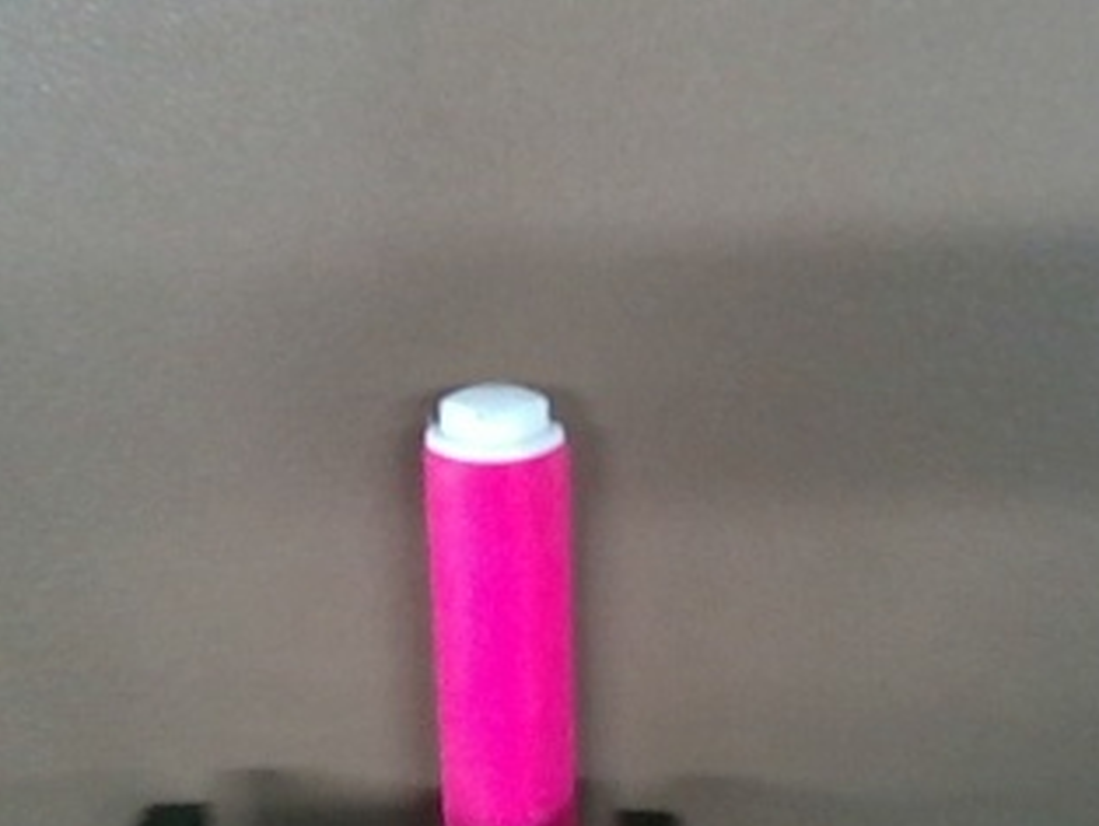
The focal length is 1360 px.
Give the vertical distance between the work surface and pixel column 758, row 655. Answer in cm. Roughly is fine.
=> Approximately 0 cm
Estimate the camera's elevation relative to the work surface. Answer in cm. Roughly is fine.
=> Approximately 15 cm
